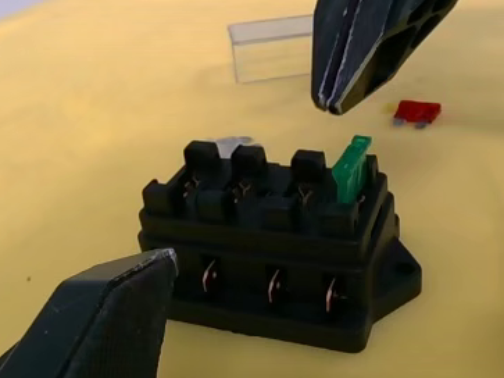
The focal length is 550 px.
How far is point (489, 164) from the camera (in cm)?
20.4
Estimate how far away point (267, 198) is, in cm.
13.8
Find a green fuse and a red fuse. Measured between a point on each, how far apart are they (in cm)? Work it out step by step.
Green fuse: pixel (347, 173), depth ≈ 13.5 cm
Red fuse: pixel (415, 113), depth ≈ 23.6 cm
Offset across the image ≈ 5.1 cm
Depth offset = 23.6 - 13.5 = 10.1 cm
Distance = √(offset across the image² + depth offset²) = √(5.1² + 10.1²) = 11.3 cm
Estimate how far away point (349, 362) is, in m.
0.137
